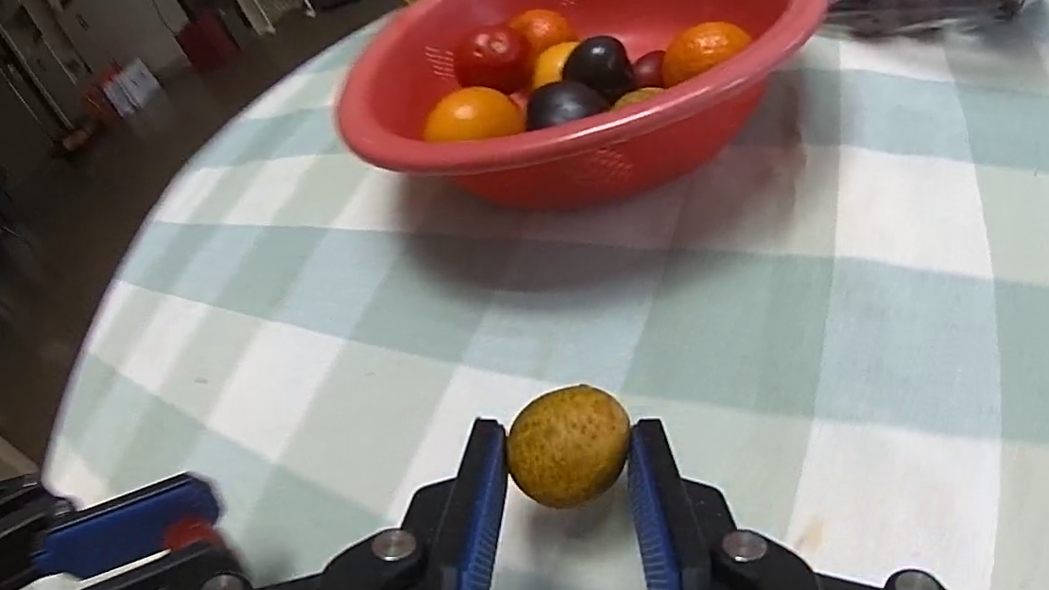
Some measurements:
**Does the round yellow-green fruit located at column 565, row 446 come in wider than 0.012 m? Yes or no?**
yes

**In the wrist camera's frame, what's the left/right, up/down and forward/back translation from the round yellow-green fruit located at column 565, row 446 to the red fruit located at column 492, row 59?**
left: 0.028 m, up: 0.119 m, forward: 0.094 m

